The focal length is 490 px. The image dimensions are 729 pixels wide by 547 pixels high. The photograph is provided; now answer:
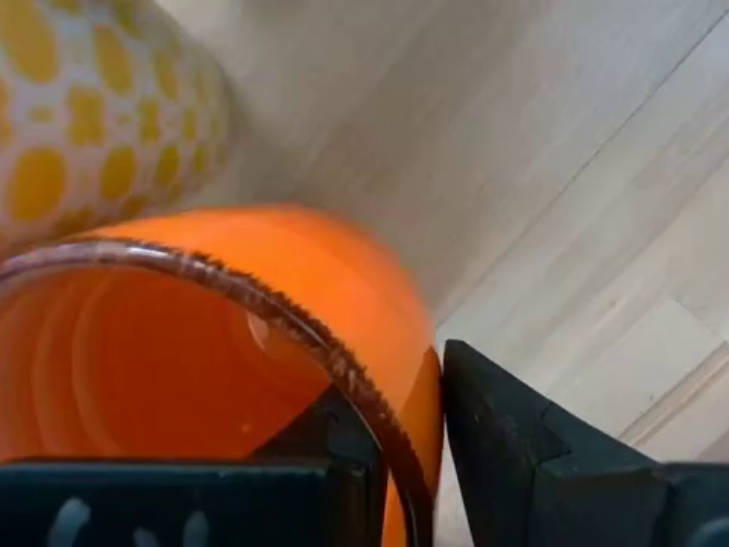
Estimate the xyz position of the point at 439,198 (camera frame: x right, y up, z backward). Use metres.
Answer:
(0.031, 0.031, -0.204)

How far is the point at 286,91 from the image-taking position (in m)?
0.20

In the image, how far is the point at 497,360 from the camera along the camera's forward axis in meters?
0.22

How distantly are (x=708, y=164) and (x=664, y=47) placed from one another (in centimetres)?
4.7

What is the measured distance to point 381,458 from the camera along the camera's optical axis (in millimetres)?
66

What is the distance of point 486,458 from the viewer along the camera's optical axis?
75 mm

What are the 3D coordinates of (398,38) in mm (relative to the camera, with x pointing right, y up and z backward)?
(13, 92, -192)

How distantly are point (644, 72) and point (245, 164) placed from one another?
163 mm

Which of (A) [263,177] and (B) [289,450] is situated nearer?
(B) [289,450]

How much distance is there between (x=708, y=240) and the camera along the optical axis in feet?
0.63

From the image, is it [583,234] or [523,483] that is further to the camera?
[583,234]

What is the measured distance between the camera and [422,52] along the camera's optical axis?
0.19 metres

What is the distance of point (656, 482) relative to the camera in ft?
0.13

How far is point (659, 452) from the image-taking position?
0.21m

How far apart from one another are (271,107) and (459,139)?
3.11 inches

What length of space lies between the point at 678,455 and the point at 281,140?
22.3 centimetres

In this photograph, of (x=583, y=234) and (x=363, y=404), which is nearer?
(x=363, y=404)
